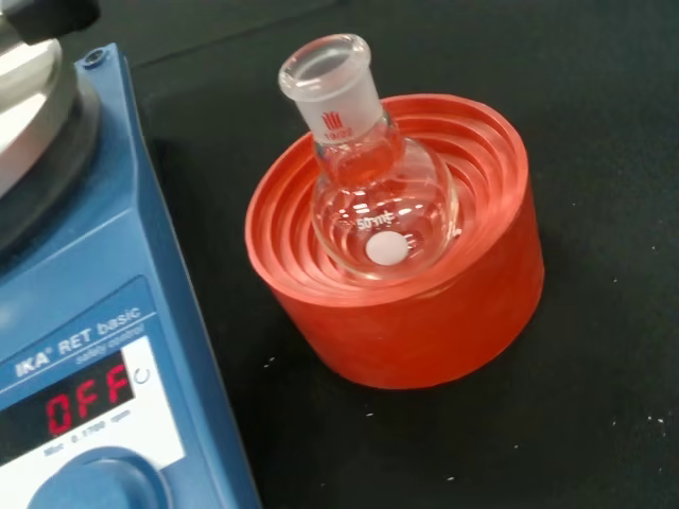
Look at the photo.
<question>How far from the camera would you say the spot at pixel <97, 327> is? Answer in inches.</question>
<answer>Roughly 8.0 inches.</answer>
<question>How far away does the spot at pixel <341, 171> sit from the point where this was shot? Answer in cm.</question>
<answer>Close to 19.7 centimetres.</answer>
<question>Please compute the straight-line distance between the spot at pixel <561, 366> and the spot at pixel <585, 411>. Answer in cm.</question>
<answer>Around 1.6 centimetres.</answer>
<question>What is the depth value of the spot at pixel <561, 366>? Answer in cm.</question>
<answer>20.3 centimetres or so.</answer>
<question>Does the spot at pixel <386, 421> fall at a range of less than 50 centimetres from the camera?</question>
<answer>yes</answer>
